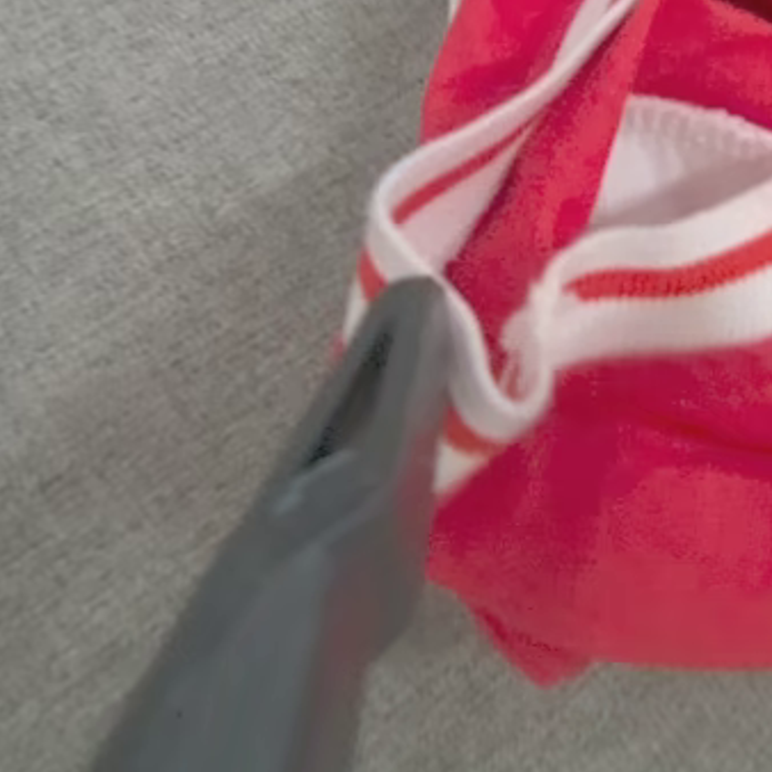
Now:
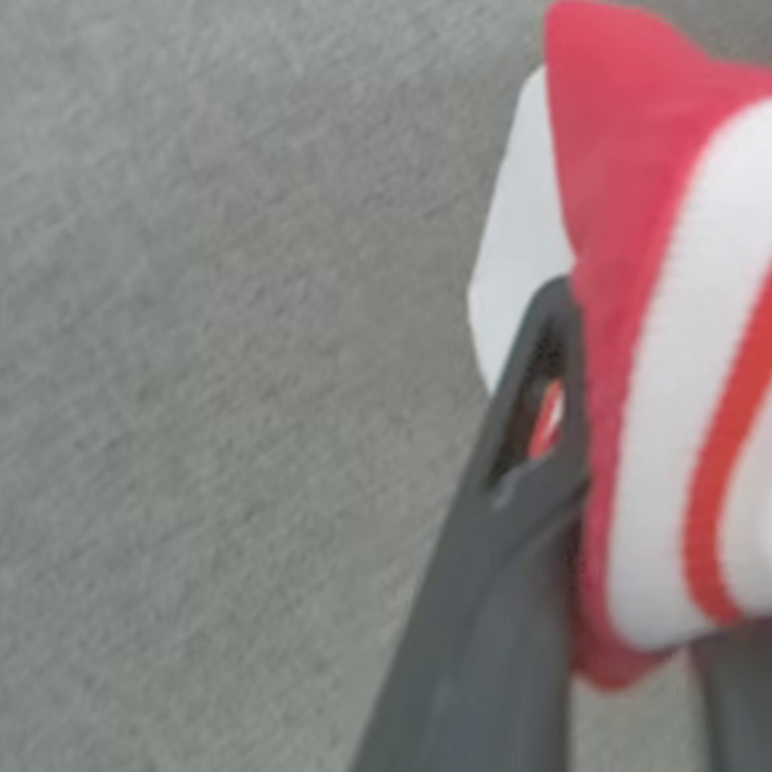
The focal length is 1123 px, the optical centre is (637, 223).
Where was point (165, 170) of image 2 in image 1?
out of view
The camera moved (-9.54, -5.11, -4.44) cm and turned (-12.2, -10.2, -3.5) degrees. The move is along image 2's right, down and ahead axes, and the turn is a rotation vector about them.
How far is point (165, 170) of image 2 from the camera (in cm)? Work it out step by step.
Match in image 1: out of view, so can't triangulate
Depth by eye ≈ 21.1 cm
